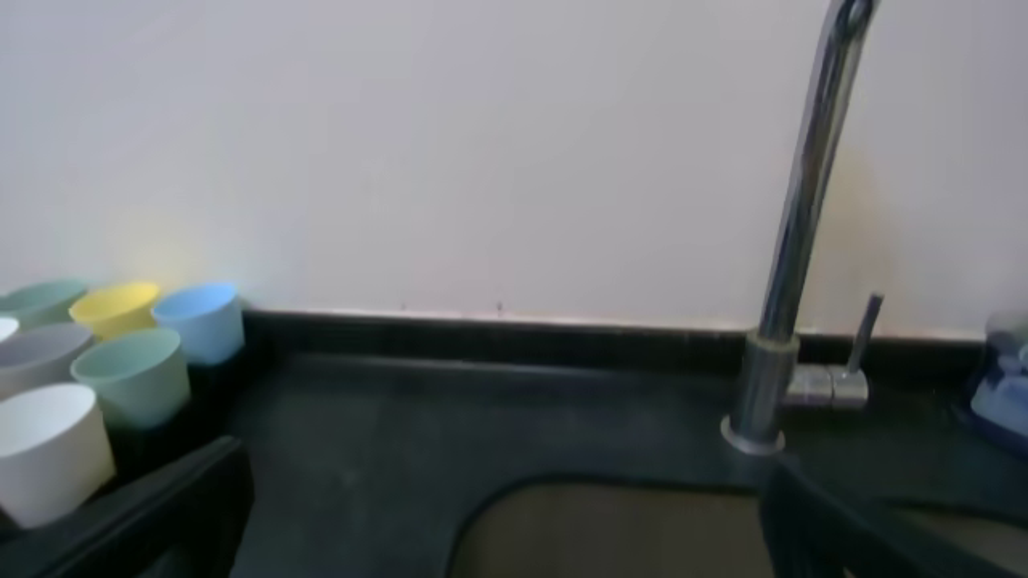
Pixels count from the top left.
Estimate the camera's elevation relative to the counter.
~30.1 cm

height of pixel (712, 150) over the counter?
~20.6 cm

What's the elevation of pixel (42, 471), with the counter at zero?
~6.3 cm

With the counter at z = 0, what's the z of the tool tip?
~23.0 cm

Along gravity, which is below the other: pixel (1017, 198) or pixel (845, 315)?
pixel (845, 315)

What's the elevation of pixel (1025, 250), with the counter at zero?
~12.0 cm

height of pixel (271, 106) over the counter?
~25.1 cm

